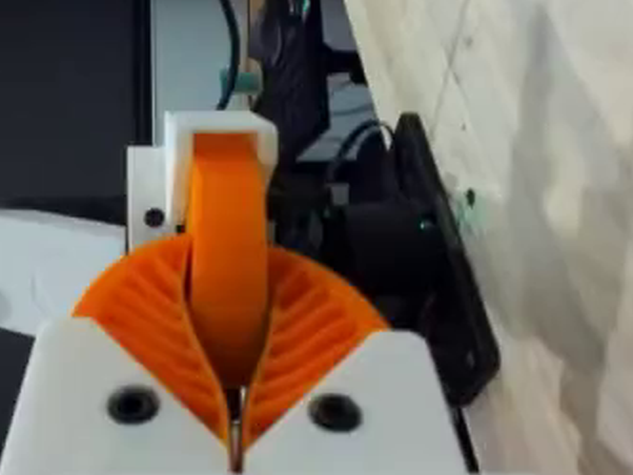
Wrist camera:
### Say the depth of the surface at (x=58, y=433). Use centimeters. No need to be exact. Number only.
10

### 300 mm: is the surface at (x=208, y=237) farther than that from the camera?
nope

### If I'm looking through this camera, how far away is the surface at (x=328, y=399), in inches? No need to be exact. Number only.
5

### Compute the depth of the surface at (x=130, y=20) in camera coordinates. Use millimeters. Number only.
2064

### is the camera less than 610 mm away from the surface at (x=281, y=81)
nope

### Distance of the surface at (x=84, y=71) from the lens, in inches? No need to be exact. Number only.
77

